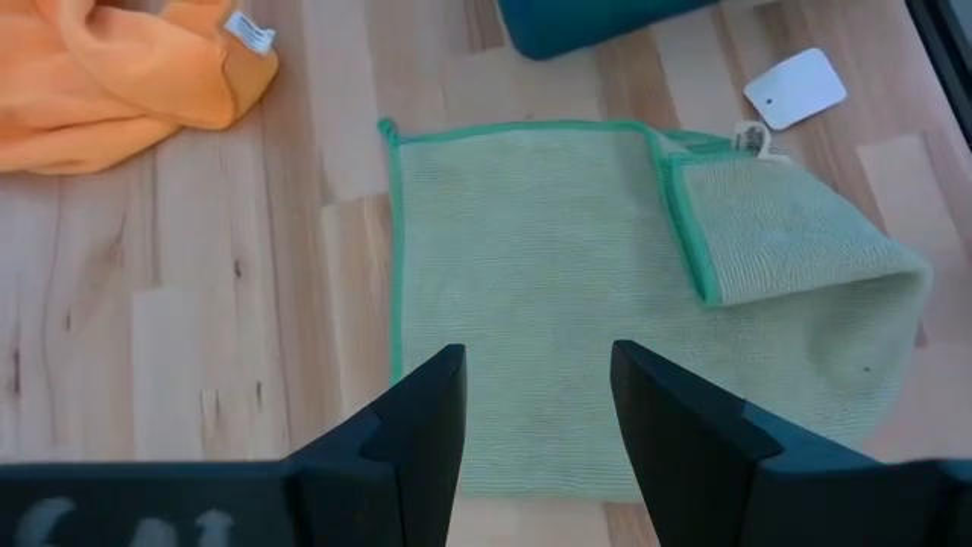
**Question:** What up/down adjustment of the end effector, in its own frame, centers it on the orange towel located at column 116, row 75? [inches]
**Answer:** up: 2.8 inches

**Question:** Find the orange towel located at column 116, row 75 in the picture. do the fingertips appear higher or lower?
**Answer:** lower

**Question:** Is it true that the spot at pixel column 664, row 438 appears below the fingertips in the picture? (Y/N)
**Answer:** Y

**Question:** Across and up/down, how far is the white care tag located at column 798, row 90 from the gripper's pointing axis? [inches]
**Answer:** right: 6.5 inches / up: 2.4 inches

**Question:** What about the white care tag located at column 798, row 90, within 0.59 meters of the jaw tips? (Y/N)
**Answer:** Y

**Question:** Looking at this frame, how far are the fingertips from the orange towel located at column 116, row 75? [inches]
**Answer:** 13.8 inches

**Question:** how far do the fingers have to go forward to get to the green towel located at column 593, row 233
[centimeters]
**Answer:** 17.4 centimeters

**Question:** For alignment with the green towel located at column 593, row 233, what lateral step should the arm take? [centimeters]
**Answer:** right: 4.7 centimeters

